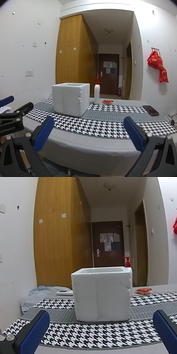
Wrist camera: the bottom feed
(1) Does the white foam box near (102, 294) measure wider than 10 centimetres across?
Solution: yes
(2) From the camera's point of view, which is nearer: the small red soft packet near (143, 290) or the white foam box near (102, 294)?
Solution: the white foam box
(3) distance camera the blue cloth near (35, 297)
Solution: 132.0 centimetres
